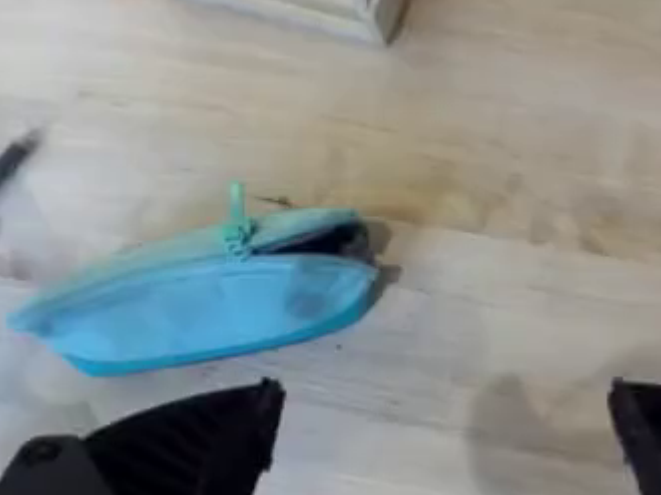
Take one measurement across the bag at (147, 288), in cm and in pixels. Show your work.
Physical size ≈ 22.2 cm
Edges: (9, 320), (361, 241)
Size in the image = sqrt((361 - 9)^2 + (320 - 241)^2) = 361 px
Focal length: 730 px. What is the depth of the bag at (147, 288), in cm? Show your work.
Distance from the camera = focal length * physical size / size in the image = 730 * 22.2 / 361 = 44.9 cm
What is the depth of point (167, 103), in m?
0.542
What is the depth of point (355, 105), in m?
0.521
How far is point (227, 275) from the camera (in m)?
0.420
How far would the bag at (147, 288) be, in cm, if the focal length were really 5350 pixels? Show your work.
Distance from the camera = focal length * physical size / size in the image = 5350 * 22.2 / 361 = 329.0 cm
